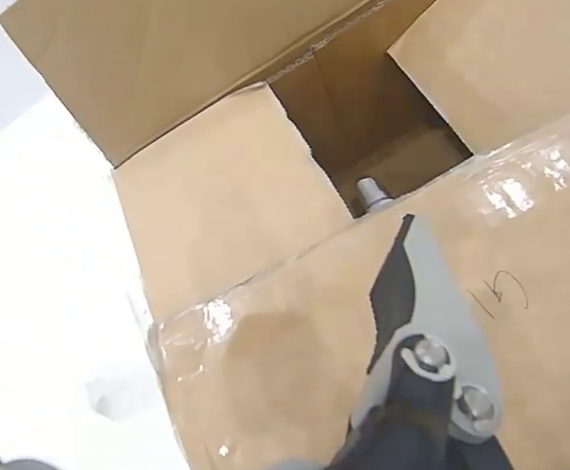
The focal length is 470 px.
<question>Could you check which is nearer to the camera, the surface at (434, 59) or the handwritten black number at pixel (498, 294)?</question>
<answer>the handwritten black number at pixel (498, 294)</answer>
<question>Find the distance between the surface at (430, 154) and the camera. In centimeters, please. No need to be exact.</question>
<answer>42 cm</answer>
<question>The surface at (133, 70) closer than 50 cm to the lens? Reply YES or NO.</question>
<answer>YES</answer>
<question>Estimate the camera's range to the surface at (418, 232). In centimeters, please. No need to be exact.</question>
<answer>12 cm</answer>
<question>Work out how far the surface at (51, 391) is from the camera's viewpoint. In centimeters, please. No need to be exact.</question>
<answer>44 cm</answer>
